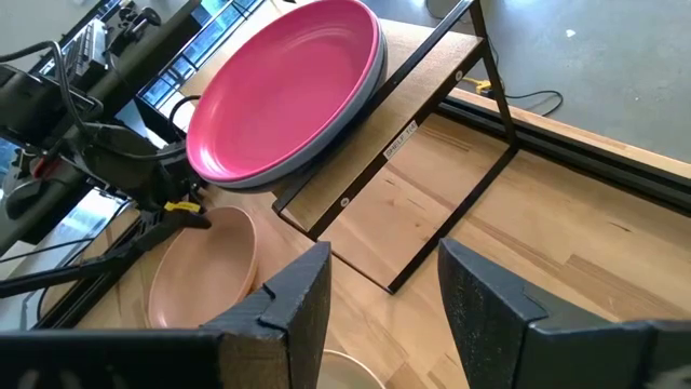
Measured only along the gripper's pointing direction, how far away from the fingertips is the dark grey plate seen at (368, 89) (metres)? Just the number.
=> 0.16
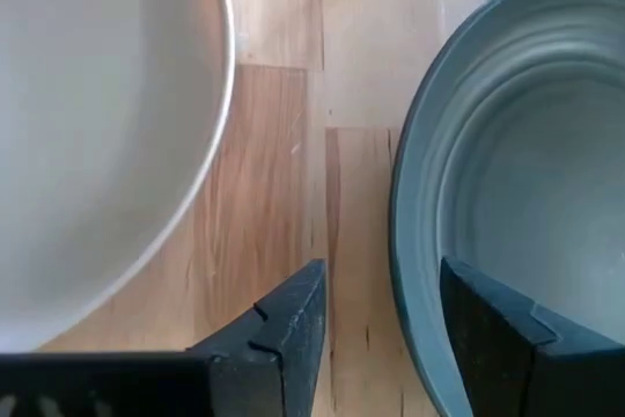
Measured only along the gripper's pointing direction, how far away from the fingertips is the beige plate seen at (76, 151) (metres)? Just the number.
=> 0.02
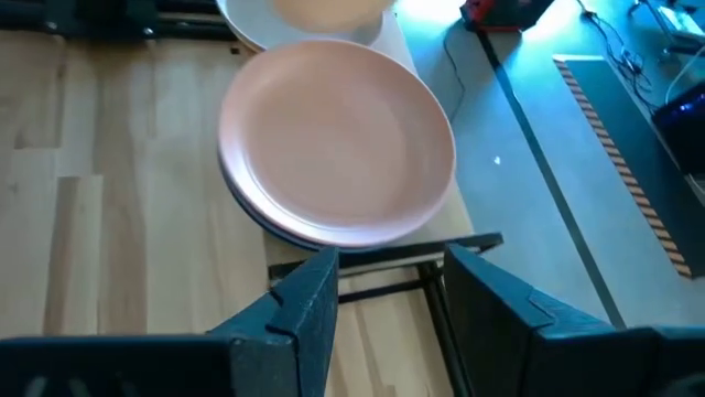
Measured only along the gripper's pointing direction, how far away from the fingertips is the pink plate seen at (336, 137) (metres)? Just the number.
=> 0.22
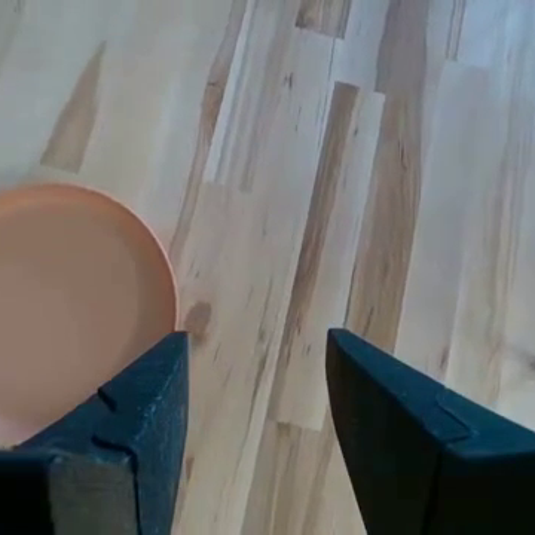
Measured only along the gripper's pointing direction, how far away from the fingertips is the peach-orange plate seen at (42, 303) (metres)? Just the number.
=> 0.23
